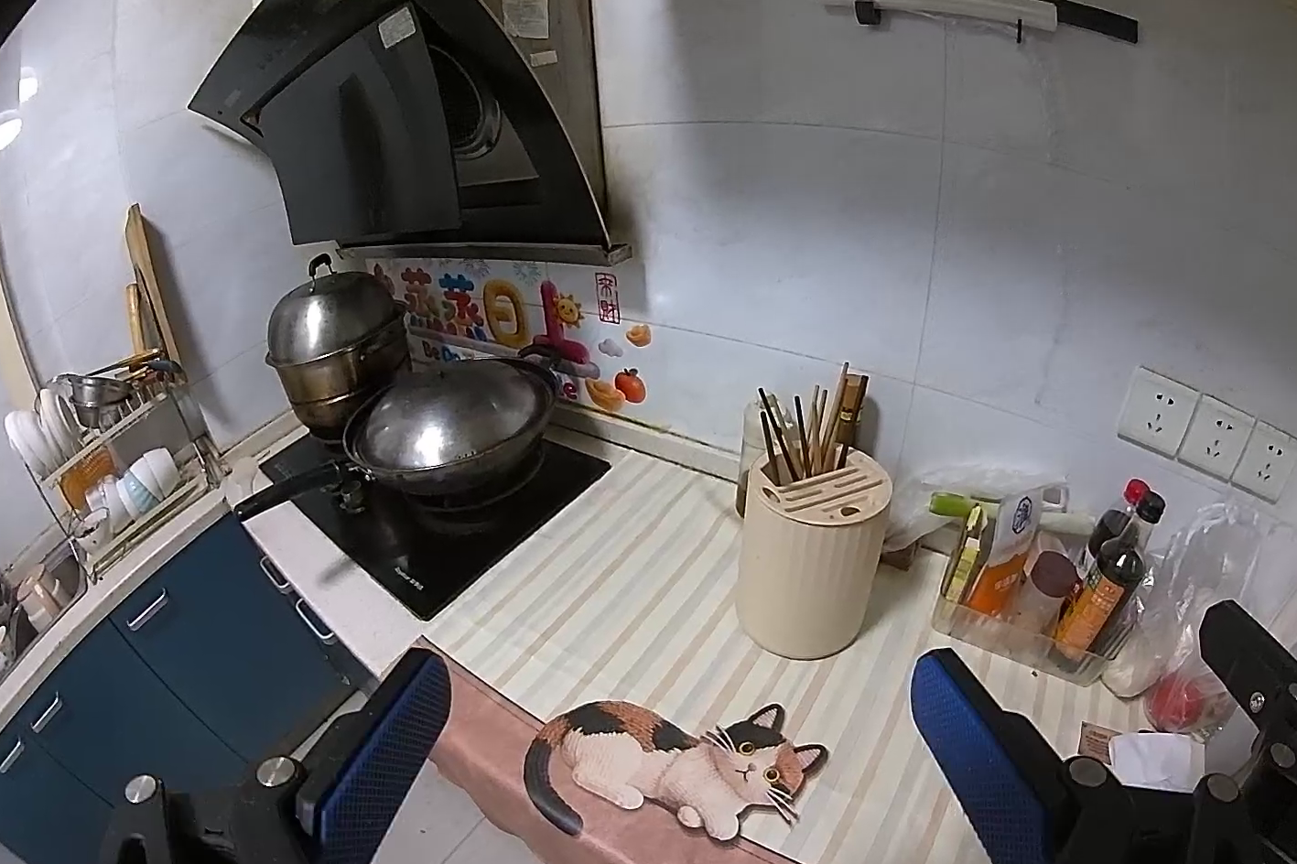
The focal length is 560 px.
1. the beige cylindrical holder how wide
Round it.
14 cm
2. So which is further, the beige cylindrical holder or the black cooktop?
The black cooktop
